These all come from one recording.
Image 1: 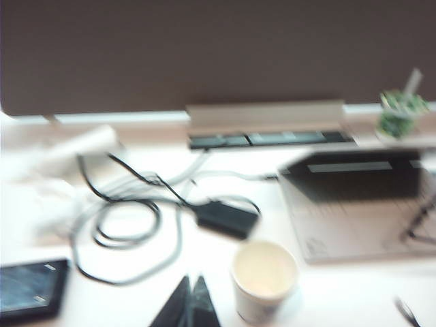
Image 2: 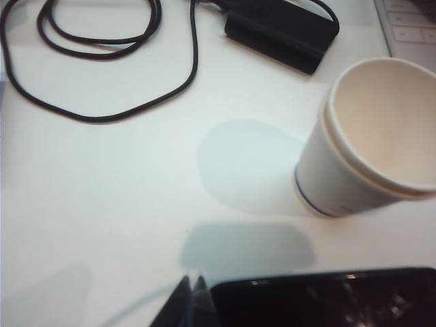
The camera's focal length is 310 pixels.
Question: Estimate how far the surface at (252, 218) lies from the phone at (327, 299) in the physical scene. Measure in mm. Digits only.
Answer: 68

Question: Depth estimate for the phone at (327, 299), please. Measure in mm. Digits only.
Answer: 192

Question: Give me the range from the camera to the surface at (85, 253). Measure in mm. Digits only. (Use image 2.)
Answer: 198

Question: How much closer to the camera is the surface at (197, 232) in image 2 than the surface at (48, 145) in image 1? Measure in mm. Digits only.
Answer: 460

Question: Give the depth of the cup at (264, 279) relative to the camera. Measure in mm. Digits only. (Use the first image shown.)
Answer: 337

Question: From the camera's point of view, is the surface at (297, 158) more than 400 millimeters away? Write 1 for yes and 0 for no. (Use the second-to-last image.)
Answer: 1

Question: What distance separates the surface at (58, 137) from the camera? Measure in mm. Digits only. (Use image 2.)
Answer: 228

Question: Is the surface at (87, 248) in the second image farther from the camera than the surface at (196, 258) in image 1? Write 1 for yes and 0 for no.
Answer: 0

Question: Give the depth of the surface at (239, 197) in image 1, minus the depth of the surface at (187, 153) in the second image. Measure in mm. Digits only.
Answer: 318

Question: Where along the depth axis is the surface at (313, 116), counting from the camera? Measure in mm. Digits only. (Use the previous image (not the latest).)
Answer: 748

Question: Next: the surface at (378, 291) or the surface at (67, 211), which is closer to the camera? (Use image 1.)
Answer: surface at (378, 291)

